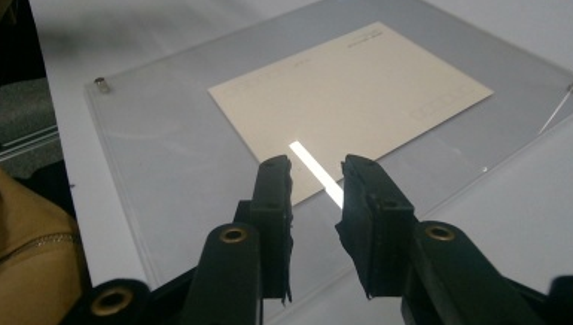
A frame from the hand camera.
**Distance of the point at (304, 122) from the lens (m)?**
0.23 metres.

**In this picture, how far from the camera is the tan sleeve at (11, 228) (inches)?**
10 inches.

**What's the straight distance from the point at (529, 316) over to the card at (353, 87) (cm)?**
23 centimetres.

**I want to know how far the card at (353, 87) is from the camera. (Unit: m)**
0.26 metres.

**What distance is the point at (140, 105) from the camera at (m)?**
0.26 metres.

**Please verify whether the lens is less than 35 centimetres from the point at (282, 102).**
Yes.

